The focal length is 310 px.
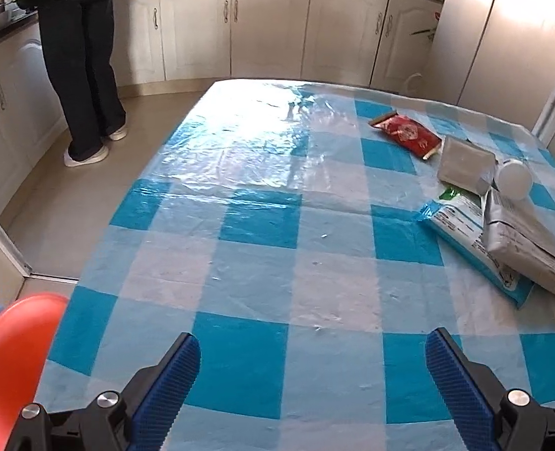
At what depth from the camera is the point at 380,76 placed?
1.581 meters

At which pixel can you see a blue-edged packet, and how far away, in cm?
(468,234), 21.2 cm

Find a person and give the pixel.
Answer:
(75, 22)

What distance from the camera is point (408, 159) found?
0.988 ft

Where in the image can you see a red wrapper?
[405, 134]

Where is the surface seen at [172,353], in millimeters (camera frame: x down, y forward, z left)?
(42, 94, 36)

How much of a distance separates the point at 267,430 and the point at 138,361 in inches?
3.18

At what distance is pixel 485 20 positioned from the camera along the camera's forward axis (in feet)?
2.247

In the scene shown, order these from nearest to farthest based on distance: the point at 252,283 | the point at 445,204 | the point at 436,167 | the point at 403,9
the point at 252,283 < the point at 445,204 < the point at 436,167 < the point at 403,9

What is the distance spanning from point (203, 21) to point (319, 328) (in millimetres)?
1750

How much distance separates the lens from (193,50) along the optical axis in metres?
1.516

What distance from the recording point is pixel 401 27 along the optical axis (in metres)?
1.341

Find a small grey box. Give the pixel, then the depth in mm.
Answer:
(463,163), 275 mm

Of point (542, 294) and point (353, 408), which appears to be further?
point (542, 294)

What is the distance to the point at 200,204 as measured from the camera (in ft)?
0.781

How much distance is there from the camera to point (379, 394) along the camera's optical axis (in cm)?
14.2

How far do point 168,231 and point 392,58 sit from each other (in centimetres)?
174.4

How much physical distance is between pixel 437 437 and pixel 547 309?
0.155 m

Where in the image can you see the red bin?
[9, 375]

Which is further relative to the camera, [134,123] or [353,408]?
[134,123]

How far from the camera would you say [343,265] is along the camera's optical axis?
20.3 cm

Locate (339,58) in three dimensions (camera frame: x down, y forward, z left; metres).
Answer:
(-0.947, 1.535, -0.319)
